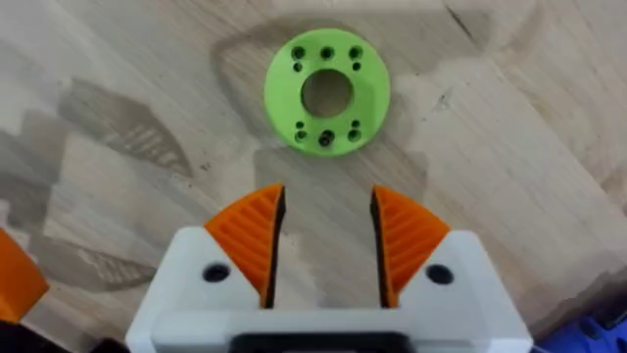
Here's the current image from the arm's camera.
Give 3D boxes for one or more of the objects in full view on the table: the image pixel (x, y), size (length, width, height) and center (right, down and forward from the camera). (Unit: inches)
green round plastic disc: [310, 52]; [3.3, 3.3, 0.9]; [0.4, -2.3, 10.1] in

